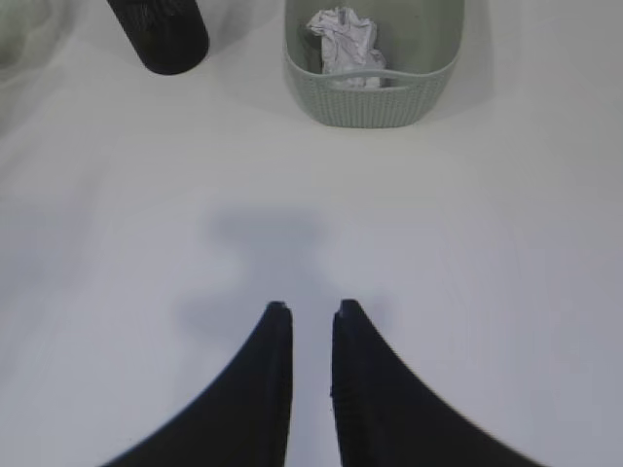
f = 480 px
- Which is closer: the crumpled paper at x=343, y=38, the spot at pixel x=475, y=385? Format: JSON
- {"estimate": "spot at pixel x=475, y=385"}
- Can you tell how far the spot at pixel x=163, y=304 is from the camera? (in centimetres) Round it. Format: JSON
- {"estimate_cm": 42}
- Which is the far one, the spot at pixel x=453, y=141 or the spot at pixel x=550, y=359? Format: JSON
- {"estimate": "spot at pixel x=453, y=141"}
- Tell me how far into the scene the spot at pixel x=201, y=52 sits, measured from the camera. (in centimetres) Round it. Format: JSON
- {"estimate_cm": 52}
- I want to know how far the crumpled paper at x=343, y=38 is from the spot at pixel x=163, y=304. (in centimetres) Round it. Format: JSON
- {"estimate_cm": 29}
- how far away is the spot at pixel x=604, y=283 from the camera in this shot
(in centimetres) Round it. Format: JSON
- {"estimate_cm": 39}
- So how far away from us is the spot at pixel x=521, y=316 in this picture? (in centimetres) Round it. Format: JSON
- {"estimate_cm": 39}
